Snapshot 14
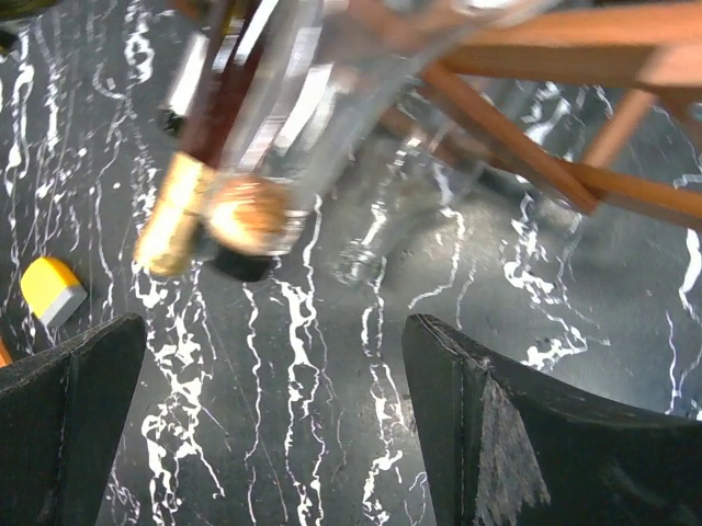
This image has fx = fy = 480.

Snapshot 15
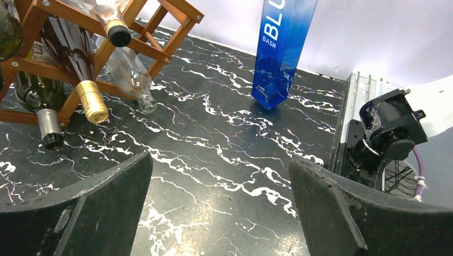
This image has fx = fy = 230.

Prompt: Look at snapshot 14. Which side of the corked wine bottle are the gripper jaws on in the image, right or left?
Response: right

